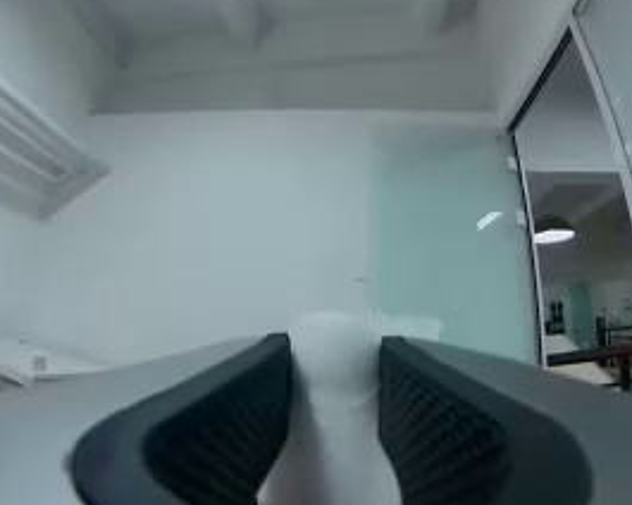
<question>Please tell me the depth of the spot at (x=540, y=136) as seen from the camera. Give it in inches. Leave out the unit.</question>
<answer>78.5</answer>
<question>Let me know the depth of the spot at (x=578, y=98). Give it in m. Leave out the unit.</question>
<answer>1.931</answer>
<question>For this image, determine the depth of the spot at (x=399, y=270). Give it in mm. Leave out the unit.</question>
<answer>1896</answer>
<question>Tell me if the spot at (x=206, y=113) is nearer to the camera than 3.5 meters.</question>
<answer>Yes.</answer>
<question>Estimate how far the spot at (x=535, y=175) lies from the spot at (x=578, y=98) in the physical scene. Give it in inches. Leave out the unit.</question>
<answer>25.5</answer>
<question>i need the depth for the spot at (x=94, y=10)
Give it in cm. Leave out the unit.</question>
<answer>217.5</answer>
